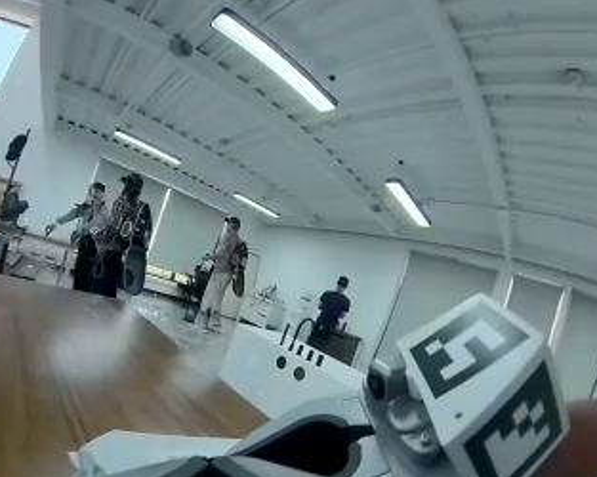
Point to any pack.
[138, 458]
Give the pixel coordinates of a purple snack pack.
No purple snack pack visible
